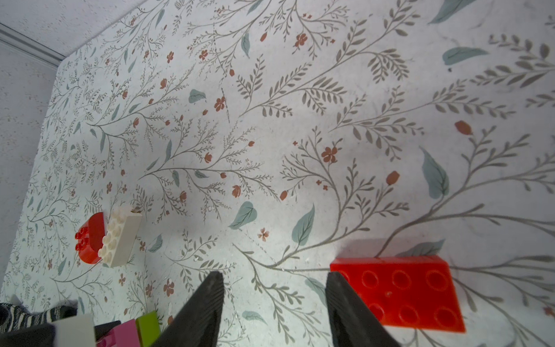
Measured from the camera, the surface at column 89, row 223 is 29.1 centimetres away.
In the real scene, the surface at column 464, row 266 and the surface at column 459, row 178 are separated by 4.9 centimetres, point to point.
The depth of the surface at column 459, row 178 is 12.8 centimetres.
